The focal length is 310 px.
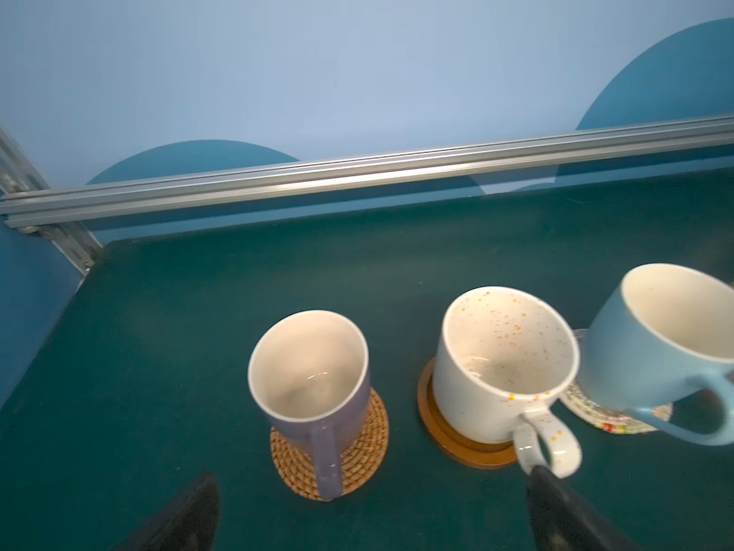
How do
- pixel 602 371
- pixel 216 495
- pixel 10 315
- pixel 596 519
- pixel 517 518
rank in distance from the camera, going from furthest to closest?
1. pixel 10 315
2. pixel 602 371
3. pixel 517 518
4. pixel 216 495
5. pixel 596 519

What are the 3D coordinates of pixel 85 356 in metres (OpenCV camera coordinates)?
(-0.312, 0.084, 0.339)

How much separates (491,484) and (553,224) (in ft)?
1.152

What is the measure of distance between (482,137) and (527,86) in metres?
0.075

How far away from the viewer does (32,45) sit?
342 millimetres

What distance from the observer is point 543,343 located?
224 millimetres

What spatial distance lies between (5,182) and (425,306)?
523 mm

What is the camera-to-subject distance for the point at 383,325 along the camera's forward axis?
13.49 inches

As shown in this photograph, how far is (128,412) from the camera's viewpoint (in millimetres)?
292

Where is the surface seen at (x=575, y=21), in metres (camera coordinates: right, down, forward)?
(0.250, -0.281, 0.394)

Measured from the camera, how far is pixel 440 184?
49.7cm

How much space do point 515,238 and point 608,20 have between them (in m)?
0.257

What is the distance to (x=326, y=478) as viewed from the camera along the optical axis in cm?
18.0

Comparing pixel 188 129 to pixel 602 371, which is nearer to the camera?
pixel 602 371

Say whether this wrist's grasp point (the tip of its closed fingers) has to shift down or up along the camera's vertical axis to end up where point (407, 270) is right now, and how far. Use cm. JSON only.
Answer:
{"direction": "up", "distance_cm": 6.2}

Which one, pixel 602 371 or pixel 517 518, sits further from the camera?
pixel 602 371

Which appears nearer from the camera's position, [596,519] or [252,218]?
[596,519]

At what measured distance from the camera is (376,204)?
1.657 ft

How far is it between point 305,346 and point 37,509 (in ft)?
0.820

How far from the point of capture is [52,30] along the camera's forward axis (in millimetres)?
338

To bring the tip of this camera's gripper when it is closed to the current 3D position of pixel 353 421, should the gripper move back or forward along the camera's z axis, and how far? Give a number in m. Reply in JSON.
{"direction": "forward", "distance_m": 0.126}

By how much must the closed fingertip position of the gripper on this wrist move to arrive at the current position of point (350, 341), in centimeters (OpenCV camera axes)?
(-1.3, -0.9, 15.0)

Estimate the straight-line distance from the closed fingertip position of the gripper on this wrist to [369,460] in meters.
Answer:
0.178

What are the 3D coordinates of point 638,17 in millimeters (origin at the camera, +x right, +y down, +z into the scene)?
(331, -292, 402)

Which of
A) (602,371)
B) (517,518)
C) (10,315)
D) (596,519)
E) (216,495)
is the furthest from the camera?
(10,315)

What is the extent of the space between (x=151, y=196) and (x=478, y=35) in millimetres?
438

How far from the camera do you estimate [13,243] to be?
0.397m
